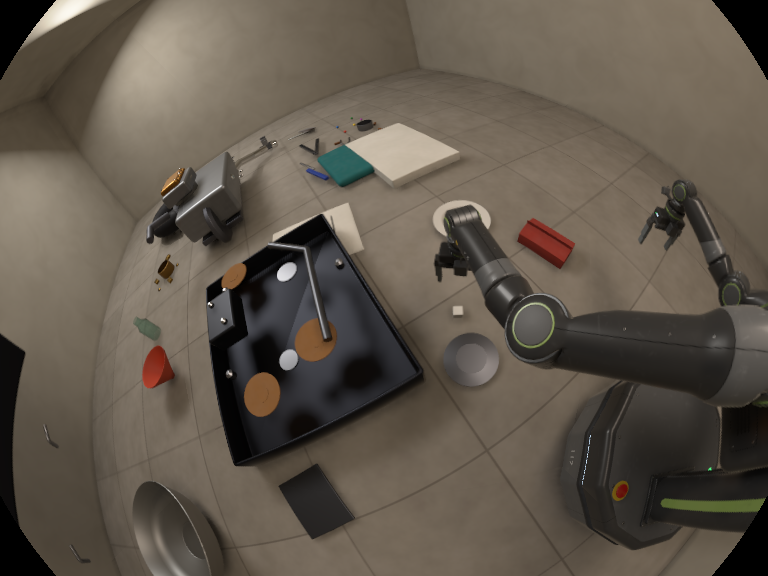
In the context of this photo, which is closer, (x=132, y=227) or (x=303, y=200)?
(x=303, y=200)

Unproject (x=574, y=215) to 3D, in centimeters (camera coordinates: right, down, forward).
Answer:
(91.4, -34.8, 99.8)

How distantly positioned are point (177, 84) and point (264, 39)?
3.978 ft

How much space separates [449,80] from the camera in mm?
2467

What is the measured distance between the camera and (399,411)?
2.465ft

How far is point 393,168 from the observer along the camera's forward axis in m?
1.361

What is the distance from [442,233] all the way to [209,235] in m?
1.455

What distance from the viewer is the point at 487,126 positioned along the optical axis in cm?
159.0

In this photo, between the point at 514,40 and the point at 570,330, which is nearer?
the point at 570,330

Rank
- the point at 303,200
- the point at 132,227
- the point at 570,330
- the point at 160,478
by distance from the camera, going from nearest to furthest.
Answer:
the point at 570,330, the point at 160,478, the point at 303,200, the point at 132,227

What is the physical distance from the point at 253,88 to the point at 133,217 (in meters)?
2.551

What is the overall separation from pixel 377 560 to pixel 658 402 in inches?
34.82

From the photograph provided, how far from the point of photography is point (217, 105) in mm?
2313

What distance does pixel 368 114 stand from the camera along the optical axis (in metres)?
2.129

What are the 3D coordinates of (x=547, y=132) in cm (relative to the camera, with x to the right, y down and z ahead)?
(121.0, -115.0, 144.3)

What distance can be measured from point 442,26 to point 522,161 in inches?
109.51

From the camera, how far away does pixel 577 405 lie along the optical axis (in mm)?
612

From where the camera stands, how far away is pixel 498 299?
35.0 cm

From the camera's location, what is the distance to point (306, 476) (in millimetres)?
666

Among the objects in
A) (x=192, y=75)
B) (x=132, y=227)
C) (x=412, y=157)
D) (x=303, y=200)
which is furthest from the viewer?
(x=132, y=227)

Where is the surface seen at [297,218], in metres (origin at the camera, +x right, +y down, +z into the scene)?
(-0.489, -0.393, 1.398)

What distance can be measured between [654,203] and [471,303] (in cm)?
143.0
